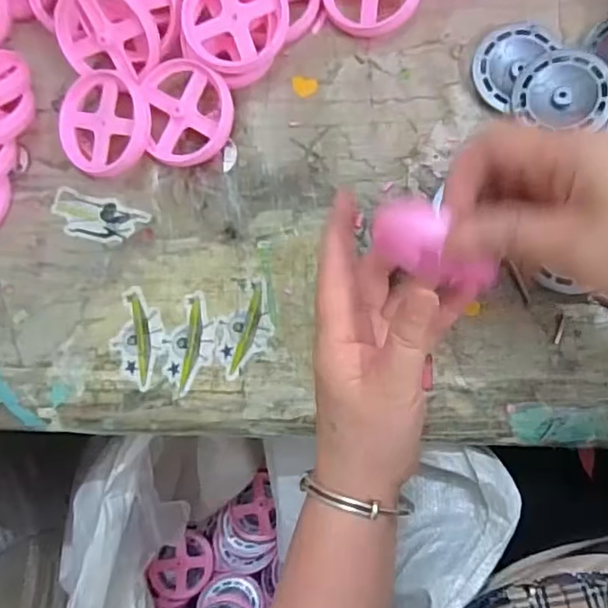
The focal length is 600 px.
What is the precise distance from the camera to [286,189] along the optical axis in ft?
1.25

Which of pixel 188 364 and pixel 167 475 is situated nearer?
pixel 188 364

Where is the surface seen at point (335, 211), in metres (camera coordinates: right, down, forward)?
(0.018, -0.048, 0.312)

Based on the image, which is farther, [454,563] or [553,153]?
[454,563]

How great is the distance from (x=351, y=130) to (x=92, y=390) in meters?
0.23

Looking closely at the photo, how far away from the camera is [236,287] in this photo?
381 millimetres

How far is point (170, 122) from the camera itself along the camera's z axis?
0.39 metres

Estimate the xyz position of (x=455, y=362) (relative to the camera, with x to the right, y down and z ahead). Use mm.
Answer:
(89, 34, 343)

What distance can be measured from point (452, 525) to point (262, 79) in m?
0.31

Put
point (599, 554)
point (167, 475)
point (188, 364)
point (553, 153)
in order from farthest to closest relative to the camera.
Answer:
point (167, 475) > point (188, 364) > point (599, 554) > point (553, 153)

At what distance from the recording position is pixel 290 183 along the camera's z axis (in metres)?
0.38

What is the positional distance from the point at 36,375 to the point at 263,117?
21.5 centimetres

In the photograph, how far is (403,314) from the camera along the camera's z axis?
276 millimetres

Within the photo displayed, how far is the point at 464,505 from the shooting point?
0.37 m

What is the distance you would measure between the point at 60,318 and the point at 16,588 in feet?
1.45

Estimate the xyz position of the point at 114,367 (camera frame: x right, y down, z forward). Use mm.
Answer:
(-114, 39, 390)

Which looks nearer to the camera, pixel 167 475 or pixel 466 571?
pixel 466 571

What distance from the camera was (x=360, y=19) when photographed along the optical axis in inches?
14.98

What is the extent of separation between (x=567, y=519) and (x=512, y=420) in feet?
0.70

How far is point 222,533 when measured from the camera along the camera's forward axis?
0.62 meters

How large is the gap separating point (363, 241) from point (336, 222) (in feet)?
0.06

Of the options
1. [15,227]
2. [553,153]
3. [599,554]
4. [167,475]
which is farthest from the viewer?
[167,475]

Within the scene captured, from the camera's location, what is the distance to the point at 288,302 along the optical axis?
37.2cm
